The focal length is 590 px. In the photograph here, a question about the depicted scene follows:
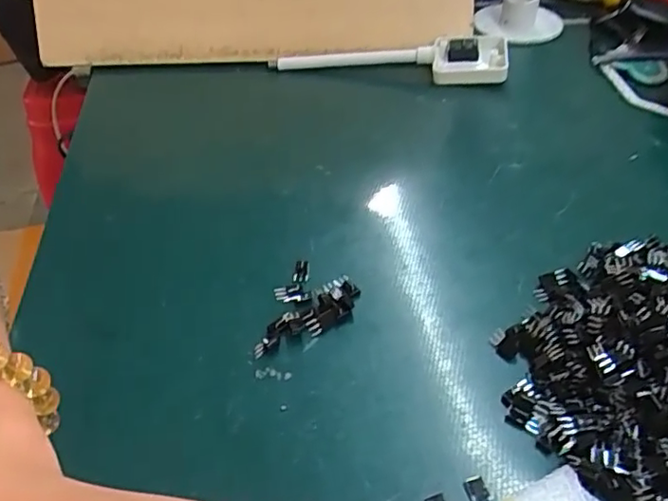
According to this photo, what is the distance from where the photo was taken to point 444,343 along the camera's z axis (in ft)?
0.76

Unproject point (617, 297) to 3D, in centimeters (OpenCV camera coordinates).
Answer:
(11.1, 1.8, 23.1)

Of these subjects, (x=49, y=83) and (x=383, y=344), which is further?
(x=49, y=83)

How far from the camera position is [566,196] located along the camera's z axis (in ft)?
0.98

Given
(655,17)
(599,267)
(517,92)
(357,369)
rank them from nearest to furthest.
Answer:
(357,369) < (599,267) < (517,92) < (655,17)

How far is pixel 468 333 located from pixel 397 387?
1.56 inches

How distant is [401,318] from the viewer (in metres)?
0.24

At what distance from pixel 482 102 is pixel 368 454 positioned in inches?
10.02

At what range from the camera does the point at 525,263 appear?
260 mm

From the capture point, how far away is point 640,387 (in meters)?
0.20

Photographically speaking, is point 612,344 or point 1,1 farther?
point 1,1

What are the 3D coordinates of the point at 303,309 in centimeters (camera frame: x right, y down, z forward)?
(-1.3, 2.4, 24.2)

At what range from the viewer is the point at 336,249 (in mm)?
272

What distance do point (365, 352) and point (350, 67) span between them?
0.823 feet

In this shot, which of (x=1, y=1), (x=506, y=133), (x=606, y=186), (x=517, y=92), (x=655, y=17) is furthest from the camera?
(x=1, y=1)

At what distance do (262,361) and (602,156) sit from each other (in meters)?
0.22

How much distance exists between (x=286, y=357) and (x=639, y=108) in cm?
28.3

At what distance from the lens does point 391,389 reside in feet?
0.70

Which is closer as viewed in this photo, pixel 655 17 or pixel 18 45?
pixel 655 17

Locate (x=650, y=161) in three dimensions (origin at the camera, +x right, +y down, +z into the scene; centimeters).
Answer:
(17.2, -4.8, 32.1)

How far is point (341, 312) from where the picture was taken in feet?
0.78

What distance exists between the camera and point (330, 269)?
262 millimetres

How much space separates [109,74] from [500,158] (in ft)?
0.90
